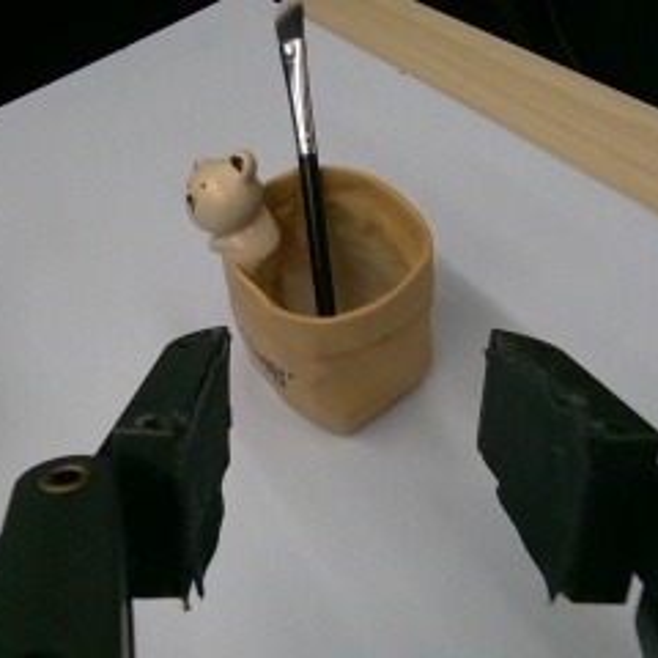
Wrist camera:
Longest visible extent of the tiny bear? ~37 millimetres
Tell me the width of the tiny bear in the real world. ~24 millimetres
